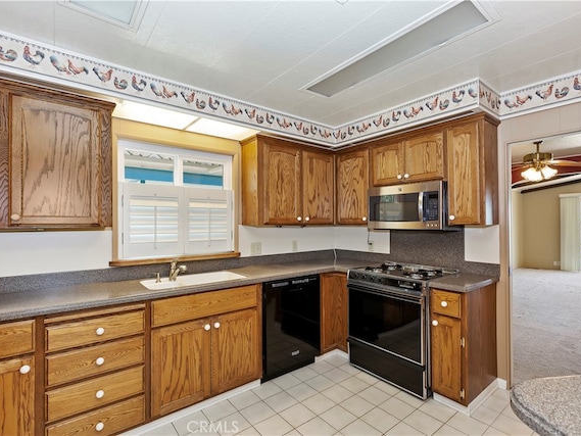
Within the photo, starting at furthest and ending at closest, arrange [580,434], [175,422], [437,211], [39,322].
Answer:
[437,211] → [175,422] → [39,322] → [580,434]

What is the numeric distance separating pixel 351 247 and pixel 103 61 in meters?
3.00

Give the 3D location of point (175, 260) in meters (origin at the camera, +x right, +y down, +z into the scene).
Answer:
(-1.00, 0.37, 2.68)

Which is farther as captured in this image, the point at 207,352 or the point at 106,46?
the point at 207,352

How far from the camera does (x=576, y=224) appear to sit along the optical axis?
294 inches

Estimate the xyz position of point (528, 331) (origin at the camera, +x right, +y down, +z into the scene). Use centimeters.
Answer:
(304, 145, 380)

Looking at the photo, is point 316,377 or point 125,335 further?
point 316,377

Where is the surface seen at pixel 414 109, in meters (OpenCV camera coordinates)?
(1.11, -0.97, 2.70)

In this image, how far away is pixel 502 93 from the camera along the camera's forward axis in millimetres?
2490

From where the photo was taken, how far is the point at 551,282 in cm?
652

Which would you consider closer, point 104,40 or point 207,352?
point 104,40

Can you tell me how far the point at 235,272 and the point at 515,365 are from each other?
2849 millimetres

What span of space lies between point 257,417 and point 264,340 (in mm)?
572

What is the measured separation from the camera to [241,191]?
316 centimetres

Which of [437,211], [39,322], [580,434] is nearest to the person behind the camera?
[580,434]

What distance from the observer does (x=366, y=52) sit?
75.9 inches

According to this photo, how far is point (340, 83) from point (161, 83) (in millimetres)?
1348

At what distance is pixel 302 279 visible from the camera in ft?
9.41

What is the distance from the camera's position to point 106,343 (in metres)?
1.93

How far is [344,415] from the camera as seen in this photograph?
7.25 feet

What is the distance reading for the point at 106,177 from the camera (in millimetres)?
2128

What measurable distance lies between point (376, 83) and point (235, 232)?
6.20ft

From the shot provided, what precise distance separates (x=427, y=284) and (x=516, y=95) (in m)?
1.70
